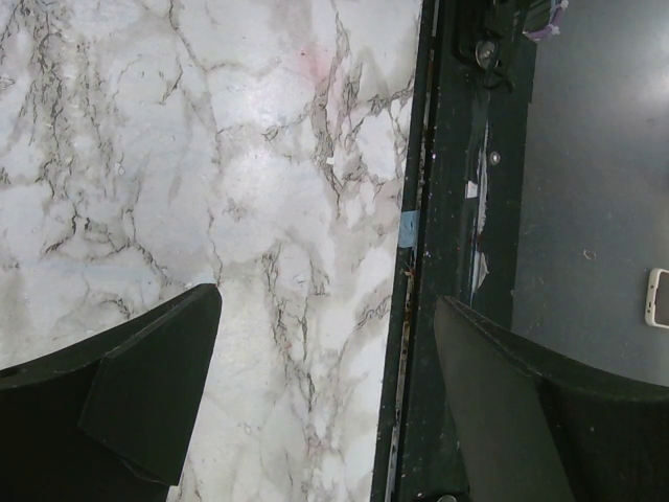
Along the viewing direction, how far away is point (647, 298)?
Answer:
~55.5 cm
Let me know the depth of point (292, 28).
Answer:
~29.9 cm
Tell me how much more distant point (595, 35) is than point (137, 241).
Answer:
~23.2 cm
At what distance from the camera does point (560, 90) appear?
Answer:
~45.4 cm
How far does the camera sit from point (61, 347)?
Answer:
~23.4 cm
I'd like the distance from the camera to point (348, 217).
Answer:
~32.6 cm
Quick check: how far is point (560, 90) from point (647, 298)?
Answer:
~31.7 cm
